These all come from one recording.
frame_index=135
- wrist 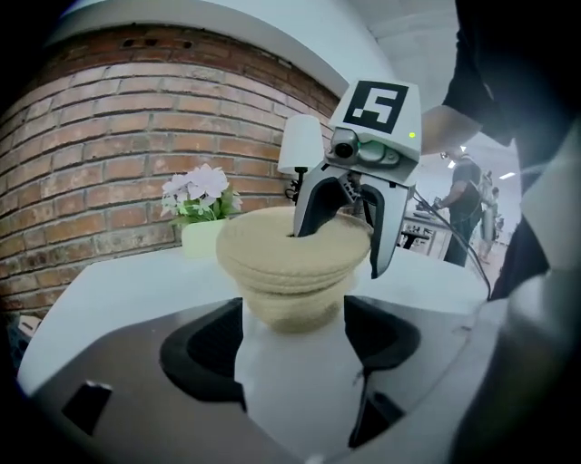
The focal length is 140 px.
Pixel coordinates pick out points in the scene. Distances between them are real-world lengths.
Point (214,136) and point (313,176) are 0.345 m apart.
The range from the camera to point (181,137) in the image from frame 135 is 0.253 m.
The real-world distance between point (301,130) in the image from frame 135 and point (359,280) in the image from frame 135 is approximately 0.416 m.
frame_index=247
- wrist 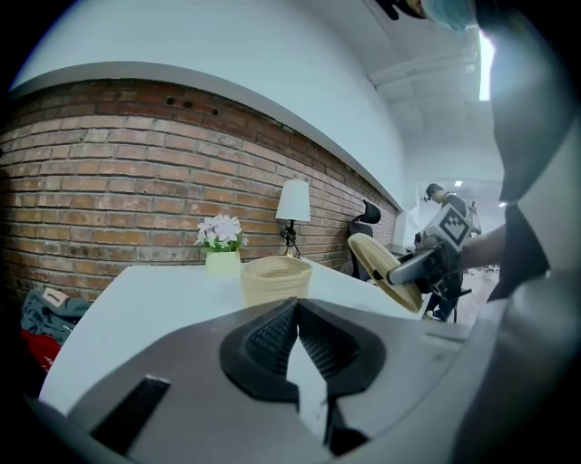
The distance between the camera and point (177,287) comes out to 0.295 m.
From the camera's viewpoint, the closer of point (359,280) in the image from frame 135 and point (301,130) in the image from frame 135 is point (359,280) in the image from frame 135.
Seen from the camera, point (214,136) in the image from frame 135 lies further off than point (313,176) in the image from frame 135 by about 0.145 m.
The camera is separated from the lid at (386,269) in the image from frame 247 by 0.198 m.
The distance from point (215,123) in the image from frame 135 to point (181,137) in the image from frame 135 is 0.103 m.
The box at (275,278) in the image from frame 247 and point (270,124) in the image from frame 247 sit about 0.702 m from each other.
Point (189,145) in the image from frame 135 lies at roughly 0.274 m from the camera.
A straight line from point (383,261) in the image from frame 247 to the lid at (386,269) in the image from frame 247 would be 0.014 m long.
